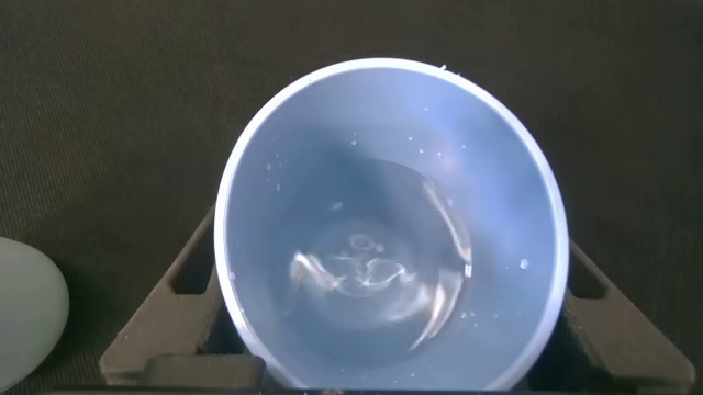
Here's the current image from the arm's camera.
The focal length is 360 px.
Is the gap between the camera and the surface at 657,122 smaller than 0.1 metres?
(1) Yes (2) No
2
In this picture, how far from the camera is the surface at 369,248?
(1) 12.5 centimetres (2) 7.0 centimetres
1
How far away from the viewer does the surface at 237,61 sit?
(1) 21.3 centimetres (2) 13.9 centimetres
1
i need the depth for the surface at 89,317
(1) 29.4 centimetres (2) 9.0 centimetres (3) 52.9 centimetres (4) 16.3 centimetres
4
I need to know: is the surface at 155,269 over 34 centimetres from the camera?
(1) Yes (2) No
2
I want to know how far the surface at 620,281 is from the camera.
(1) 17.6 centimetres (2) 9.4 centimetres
1
